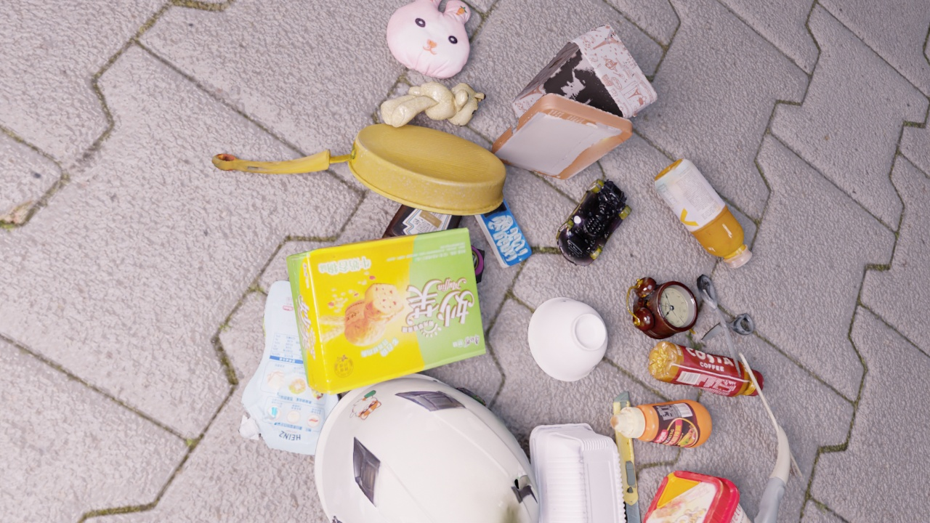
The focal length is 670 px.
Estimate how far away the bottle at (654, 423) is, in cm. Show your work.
Opposite edges: (610, 423), (711, 423)
True span ≈ 13.8 cm
Span in pixels = 711 - 610 = 101 px
Depth = focal length * true span / span in pixels = 670 * 13.8 / 101 = 91.5 cm
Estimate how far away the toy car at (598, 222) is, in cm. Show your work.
Opposite edges: (619, 187), (566, 259)
True span ≈ 12.9 cm
Span in pixels = sqrt((619 - 566)^2 + (259 - 187)^2) = 89 px
Depth = focal length * true span / span in pixels = 670 * 12.9 / 89 = 97.1 cm
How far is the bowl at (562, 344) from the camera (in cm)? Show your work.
Opposite edges: (566, 297), (566, 381)
True span ≈ 11.4 cm
Span in pixels = 381 - 297 = 84 px
Depth = focal length * true span / span in pixels = 670 * 11.4 / 84 = 90.9 cm
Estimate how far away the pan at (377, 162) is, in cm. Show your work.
Opposite edges: (216, 155), (493, 210)
True span ≈ 34.8 cm
Span in pixels = sqrt((493 - 216)^2 + (210 - 155)^2) = 282 px
Depth = focal length * true span / span in pixels = 670 * 34.8 / 282 = 82.7 cm
